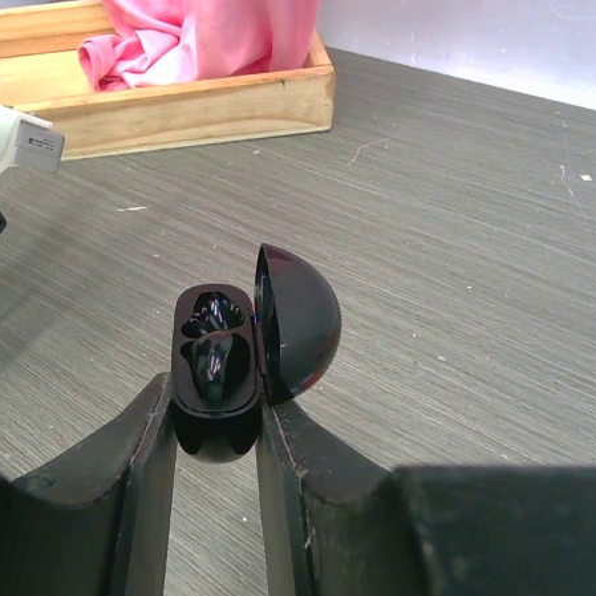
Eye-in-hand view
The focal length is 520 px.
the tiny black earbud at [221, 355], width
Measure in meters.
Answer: 0.014
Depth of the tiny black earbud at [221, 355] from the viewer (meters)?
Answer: 0.115
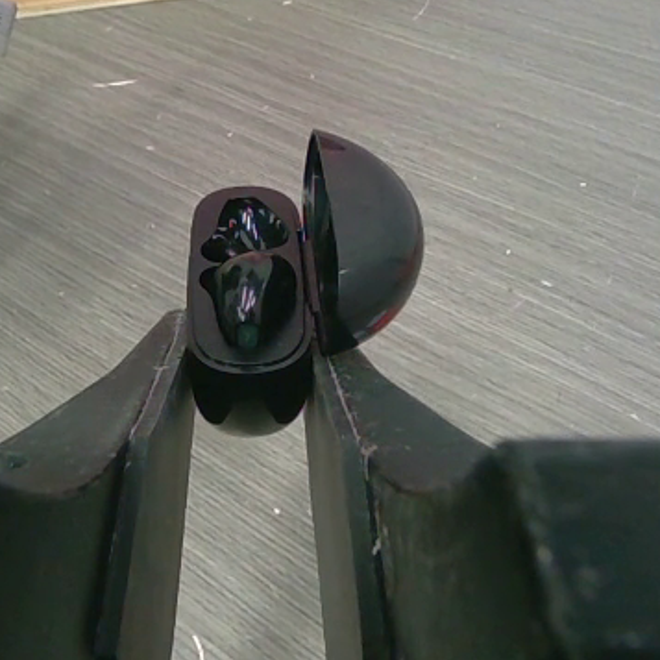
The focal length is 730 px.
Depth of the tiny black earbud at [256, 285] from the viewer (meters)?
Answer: 0.116
